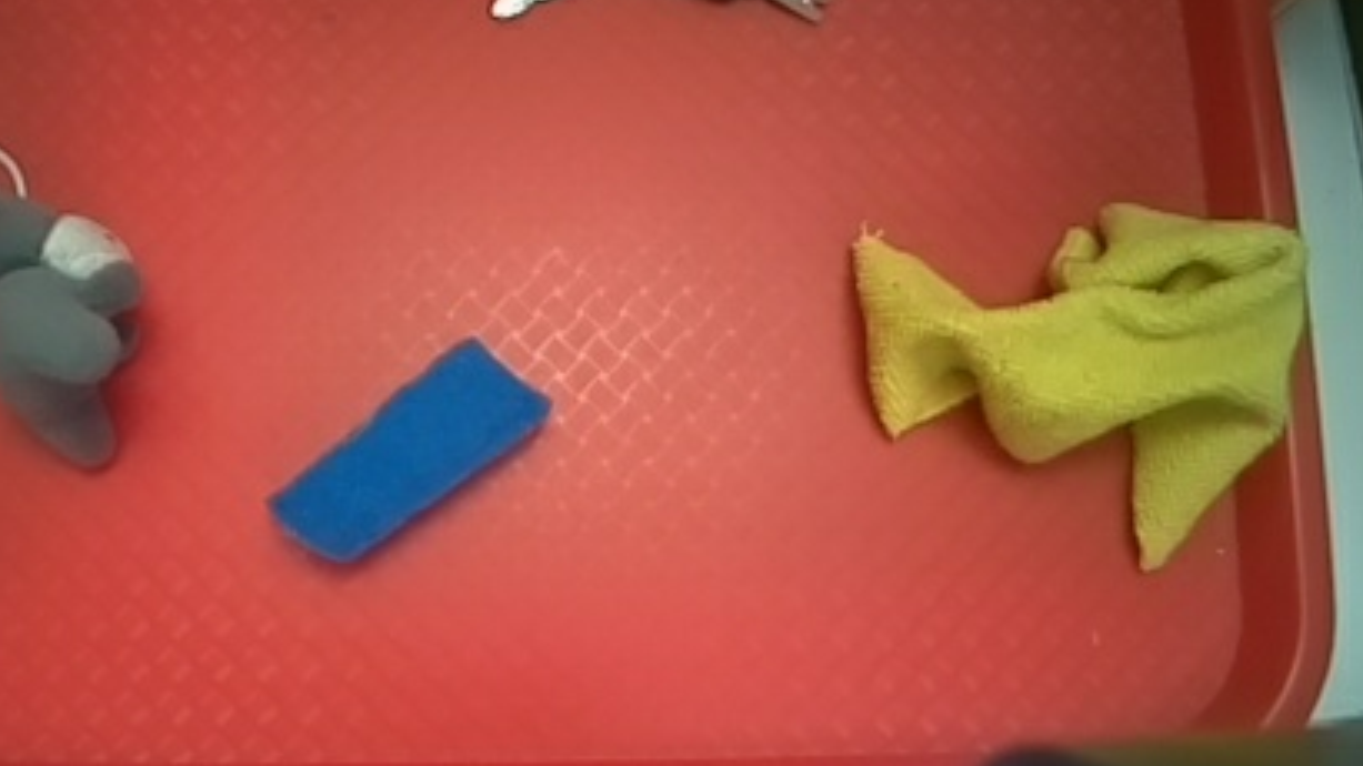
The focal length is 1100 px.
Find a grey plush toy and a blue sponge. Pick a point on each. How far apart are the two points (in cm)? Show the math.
Grey plush toy: pixel (44, 308), depth ≈ 26.6 cm
Blue sponge: pixel (411, 454), depth ≈ 29.1 cm
Offset in the image plane ≈ 9.4 cm
Depth offset = 29.1 - 26.6 = 2.5 cm
Distance = √(offset in the image plane² + depth offset²) = √(9.4² + 2.5²) = 9.7 cm
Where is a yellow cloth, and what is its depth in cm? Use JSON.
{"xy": [1104, 364], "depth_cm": 28.5}
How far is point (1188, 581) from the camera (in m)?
0.300
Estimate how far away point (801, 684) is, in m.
0.295
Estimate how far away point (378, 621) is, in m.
0.294
